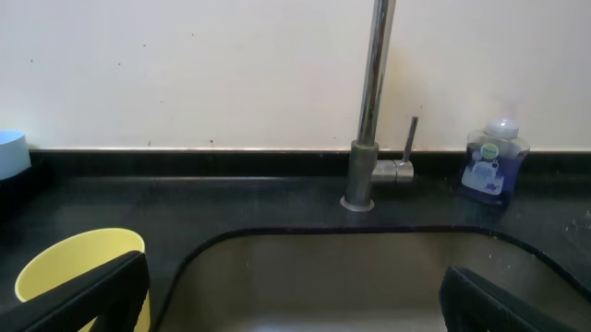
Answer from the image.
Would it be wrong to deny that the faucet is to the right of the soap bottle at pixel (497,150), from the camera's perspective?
No

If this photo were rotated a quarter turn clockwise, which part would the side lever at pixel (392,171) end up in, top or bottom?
Bottom

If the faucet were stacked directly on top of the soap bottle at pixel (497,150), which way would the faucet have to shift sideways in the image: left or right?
Right

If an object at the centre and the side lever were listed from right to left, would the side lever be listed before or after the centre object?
Before

